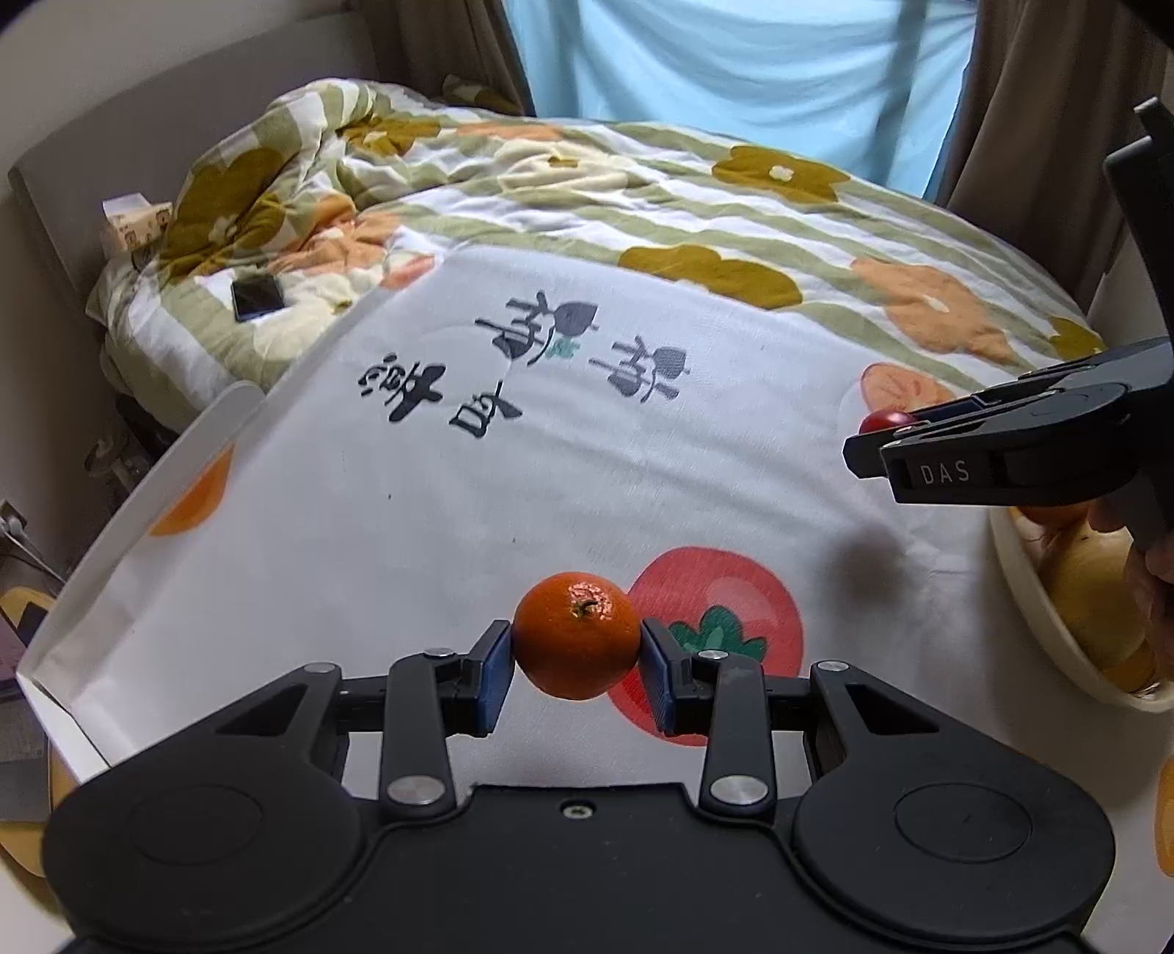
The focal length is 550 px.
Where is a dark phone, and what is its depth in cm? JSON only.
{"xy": [258, 293], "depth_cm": 70.0}
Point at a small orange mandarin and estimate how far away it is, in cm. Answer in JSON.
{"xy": [577, 627], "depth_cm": 13.2}
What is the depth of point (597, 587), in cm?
14.1
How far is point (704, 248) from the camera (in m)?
0.728
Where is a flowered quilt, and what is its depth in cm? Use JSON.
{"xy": [352, 183], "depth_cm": 84.5}
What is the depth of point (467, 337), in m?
0.312
